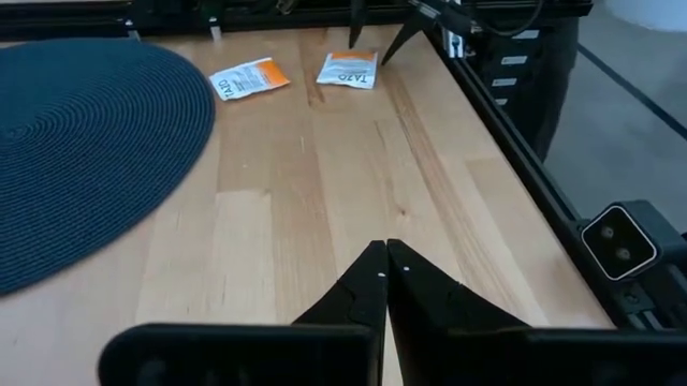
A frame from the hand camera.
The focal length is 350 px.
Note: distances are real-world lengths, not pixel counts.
point 582,176 ↔ point 628,55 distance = 123.0 centimetres
point 75,242 ↔ point 208,105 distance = 18.7 centimetres
point 668,235 ↔ point 55,292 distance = 41.7 centimetres
nearest pick (point 75,242, point 305,83) = point 75,242
measured depth of point 668,235 = 22.5 centimetres
point 55,292 depth value = 24.2 centimetres
